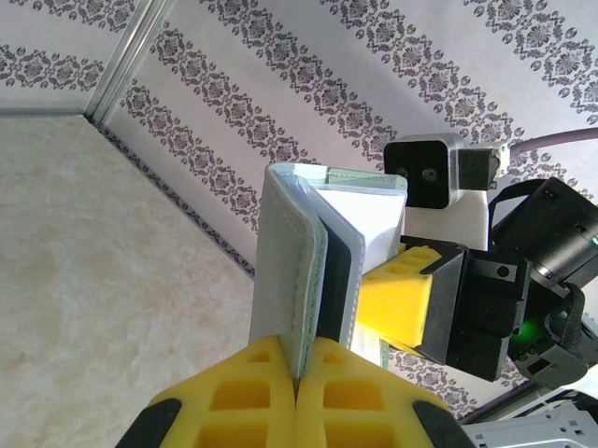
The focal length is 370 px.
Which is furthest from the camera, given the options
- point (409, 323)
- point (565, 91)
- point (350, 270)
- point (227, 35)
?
point (227, 35)

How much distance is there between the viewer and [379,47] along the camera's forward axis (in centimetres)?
60.6

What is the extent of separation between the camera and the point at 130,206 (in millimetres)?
629

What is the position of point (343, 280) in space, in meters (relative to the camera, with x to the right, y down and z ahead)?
(0.013, 0.013, 0.092)

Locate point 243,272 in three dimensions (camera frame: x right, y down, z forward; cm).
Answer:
(-9.6, 8.8, 71.7)

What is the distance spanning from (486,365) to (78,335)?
418mm

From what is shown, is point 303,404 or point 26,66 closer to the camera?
point 303,404

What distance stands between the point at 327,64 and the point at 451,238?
501mm

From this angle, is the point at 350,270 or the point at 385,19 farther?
the point at 385,19

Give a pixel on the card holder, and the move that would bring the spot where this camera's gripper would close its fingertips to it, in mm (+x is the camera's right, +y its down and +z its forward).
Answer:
(285,252), offset (-3, -28, -6)

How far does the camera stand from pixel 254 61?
0.670 meters

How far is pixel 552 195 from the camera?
0.802ft

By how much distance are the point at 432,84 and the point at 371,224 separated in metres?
0.530

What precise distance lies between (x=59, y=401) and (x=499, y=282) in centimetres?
40.7

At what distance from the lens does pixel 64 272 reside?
1.517 feet

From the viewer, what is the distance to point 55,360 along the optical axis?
385 mm

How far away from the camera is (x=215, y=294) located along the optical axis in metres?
0.618

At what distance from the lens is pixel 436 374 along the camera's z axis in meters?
0.750
